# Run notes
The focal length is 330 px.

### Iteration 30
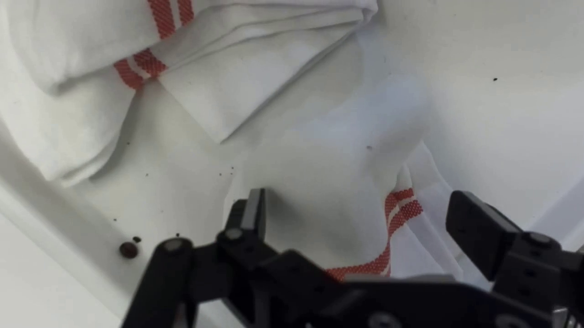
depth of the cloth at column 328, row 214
roughly 16.1 centimeters

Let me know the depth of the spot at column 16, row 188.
roughly 17.8 centimeters


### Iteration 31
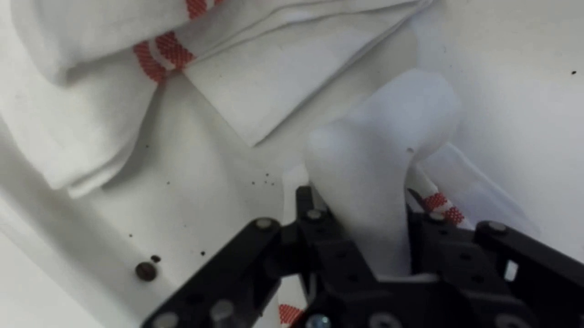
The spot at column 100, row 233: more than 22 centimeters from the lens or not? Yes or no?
no

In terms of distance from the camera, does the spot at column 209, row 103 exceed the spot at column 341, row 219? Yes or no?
yes


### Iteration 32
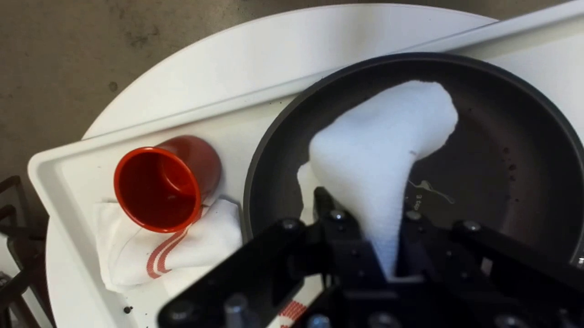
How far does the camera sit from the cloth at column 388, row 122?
roughly 13.8 centimeters


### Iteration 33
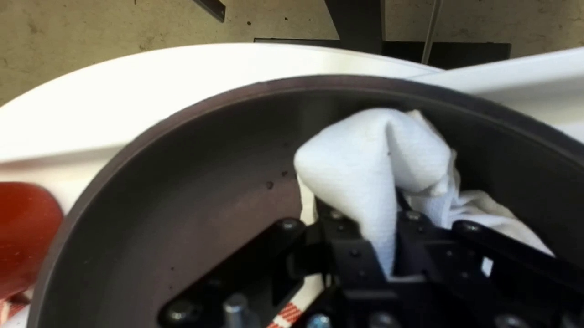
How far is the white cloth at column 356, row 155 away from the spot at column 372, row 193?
roughly 1.5 centimeters

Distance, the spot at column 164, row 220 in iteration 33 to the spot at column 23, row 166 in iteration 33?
roughly 14.1 centimeters

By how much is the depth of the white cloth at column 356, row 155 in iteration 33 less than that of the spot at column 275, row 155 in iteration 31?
5.1 centimeters

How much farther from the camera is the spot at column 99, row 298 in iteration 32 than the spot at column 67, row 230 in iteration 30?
28.7 centimeters

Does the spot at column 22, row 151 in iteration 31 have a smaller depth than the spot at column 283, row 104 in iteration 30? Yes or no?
yes

